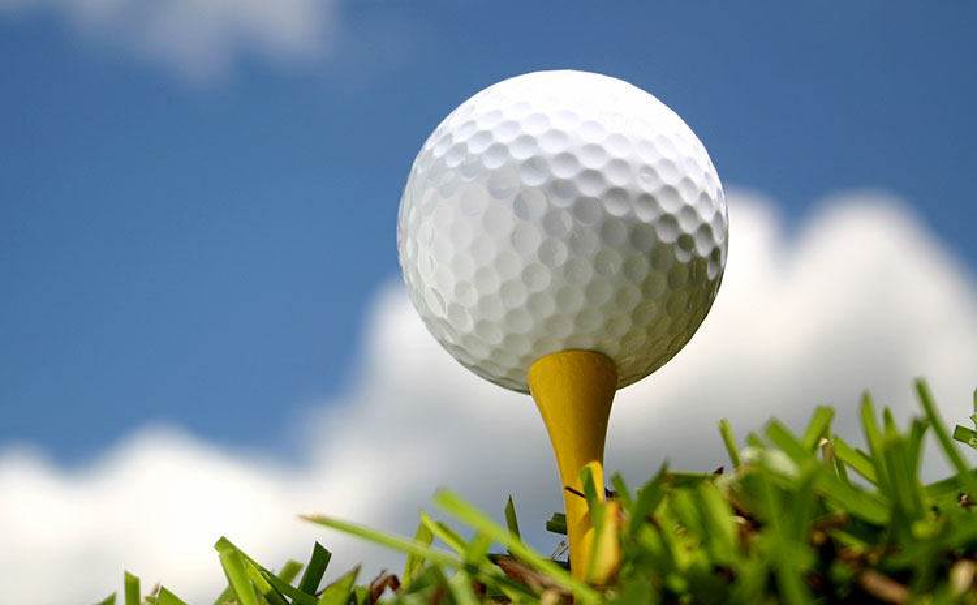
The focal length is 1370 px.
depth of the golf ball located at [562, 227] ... 18.1 cm
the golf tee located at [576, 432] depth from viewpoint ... 18.3 cm
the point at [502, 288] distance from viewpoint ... 18.6 cm
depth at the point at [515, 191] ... 18.2 cm
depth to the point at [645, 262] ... 18.5 cm
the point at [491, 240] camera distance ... 18.3 cm
